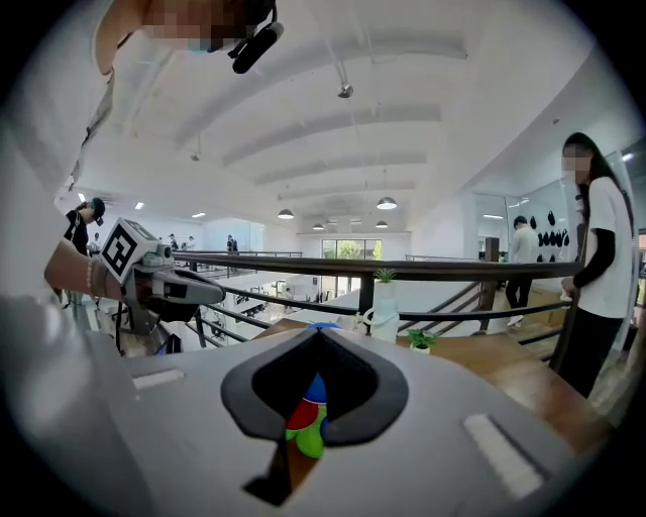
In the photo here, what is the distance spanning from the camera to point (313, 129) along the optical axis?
279.2 centimetres

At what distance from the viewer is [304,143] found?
3194 mm

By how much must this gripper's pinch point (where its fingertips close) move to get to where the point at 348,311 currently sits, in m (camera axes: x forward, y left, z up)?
(0.560, -0.140, -0.208)

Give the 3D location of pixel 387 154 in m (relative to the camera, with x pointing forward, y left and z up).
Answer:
(3.234, -1.684, 2.477)

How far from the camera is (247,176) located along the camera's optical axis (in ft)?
14.449

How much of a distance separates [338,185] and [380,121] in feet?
7.862

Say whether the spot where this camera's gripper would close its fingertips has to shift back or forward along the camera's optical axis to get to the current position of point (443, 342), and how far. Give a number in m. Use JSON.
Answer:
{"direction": "forward", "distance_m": 0.309}

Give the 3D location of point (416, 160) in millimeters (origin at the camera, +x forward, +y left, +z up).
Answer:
(3187, -2500, 2437)

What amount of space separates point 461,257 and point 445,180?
1683 millimetres

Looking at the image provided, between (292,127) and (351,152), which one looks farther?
(351,152)

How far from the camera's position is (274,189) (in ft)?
16.603

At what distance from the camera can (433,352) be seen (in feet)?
1.234

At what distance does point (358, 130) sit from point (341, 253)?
435.3cm

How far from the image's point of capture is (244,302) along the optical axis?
3.981 meters

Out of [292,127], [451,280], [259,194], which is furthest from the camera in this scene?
[259,194]

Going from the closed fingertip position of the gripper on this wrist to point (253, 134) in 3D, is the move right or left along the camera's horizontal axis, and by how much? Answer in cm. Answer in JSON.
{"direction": "left", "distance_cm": 153.7}

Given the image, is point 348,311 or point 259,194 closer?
point 348,311

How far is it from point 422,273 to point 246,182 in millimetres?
5770

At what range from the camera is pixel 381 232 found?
5.773 meters

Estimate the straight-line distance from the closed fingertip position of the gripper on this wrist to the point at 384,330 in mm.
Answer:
406

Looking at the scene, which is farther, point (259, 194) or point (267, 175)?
point (259, 194)

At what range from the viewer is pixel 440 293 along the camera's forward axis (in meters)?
1.718

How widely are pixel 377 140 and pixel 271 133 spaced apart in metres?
2.432

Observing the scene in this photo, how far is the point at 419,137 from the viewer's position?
8.329ft

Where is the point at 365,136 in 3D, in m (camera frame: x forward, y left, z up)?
(2.823, -1.029, 2.610)

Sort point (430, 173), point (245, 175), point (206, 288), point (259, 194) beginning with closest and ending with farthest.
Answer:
point (206, 288) < point (430, 173) < point (245, 175) < point (259, 194)

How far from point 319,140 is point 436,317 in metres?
3.914
